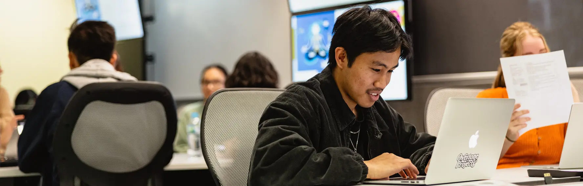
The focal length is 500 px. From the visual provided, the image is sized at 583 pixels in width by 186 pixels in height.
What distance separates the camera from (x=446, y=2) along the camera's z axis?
9.77 ft

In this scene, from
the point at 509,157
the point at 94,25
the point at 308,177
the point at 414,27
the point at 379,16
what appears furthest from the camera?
the point at 414,27

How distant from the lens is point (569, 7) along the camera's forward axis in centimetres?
250

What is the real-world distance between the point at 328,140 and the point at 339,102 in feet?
0.38

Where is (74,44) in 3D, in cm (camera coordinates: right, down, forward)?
(-107, -24, 247)

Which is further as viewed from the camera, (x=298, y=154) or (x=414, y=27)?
(x=414, y=27)

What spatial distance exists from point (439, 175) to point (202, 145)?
630 millimetres

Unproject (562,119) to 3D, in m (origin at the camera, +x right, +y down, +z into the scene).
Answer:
(0.91, 0.09, 1.69)

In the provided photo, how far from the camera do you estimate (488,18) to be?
280 cm

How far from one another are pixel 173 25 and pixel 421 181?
4.07 meters

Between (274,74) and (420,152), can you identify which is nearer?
(420,152)

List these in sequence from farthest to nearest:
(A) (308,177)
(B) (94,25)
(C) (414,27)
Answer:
1. (C) (414,27)
2. (B) (94,25)
3. (A) (308,177)

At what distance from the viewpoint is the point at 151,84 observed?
2078mm

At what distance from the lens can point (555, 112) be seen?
1684 millimetres

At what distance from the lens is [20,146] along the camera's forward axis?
204cm

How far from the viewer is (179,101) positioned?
15.6 feet

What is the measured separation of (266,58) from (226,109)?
1.81 metres

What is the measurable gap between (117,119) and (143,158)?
214mm

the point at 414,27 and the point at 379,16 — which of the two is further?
the point at 414,27

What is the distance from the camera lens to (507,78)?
167cm

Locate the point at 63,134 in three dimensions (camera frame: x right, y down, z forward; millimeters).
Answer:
(-852, 156, 1886)

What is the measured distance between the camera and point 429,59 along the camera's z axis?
10.0 ft

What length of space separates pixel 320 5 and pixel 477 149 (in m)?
2.42
